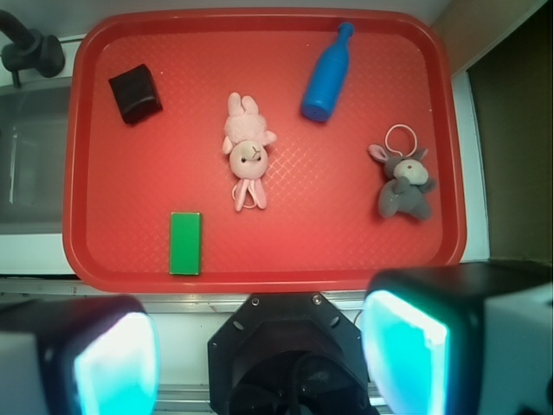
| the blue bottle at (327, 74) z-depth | 0.29 m |
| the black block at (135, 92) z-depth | 0.29 m |
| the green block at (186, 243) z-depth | 0.28 m |
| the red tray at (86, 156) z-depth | 0.29 m |
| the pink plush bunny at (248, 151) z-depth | 0.28 m |
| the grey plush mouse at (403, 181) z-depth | 0.27 m |
